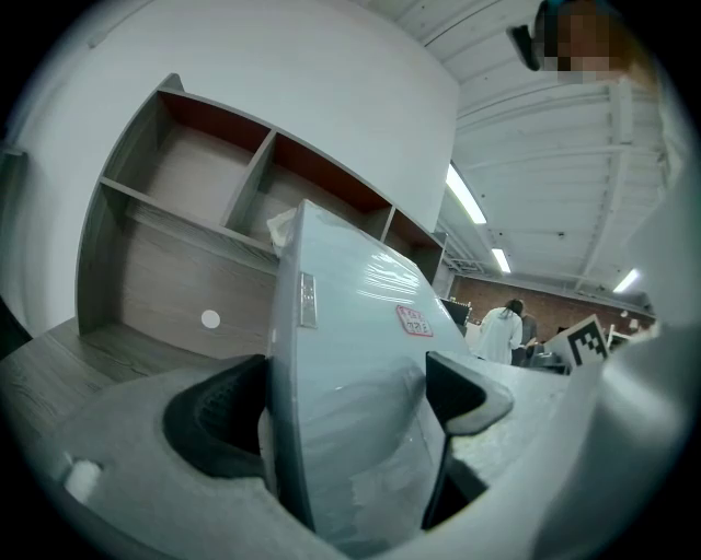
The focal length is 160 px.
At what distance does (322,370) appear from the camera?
2.70 inches

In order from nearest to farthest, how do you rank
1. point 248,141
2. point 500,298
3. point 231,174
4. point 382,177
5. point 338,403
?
point 338,403 < point 248,141 < point 231,174 < point 382,177 < point 500,298

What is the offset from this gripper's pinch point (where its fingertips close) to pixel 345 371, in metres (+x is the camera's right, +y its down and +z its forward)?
(-0.011, -0.007, -0.035)

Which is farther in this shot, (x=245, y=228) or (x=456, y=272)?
(x=456, y=272)

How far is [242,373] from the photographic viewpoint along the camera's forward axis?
61 mm

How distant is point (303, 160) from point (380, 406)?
42.2 cm

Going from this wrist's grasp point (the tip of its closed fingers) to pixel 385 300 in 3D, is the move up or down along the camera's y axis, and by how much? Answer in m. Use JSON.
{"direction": "up", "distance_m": 0.036}

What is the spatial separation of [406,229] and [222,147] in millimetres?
557

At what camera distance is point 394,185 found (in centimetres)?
54.0

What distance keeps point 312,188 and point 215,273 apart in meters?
0.329

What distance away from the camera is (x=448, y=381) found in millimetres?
69

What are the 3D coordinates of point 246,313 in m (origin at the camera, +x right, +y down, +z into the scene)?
(-0.269, 0.093, 0.382)

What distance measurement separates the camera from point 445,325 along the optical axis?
150 mm

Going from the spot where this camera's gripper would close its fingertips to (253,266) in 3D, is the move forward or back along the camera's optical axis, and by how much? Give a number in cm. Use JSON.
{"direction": "forward", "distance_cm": 25.5}

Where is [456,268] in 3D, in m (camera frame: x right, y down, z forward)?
(3.197, -0.275, 4.550)

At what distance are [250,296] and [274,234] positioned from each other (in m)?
0.211

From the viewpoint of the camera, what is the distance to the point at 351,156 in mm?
448

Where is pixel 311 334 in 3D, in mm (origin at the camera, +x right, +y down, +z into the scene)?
(-19, 27, 76)

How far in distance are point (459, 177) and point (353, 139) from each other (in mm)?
1579

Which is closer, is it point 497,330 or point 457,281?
point 497,330

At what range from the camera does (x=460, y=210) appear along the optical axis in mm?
2475

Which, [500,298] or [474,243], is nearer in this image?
[474,243]

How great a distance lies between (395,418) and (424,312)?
94mm

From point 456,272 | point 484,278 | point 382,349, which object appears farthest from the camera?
point 456,272

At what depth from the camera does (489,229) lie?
2551 mm

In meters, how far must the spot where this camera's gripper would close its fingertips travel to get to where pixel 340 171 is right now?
0.350

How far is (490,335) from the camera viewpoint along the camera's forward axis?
1425mm
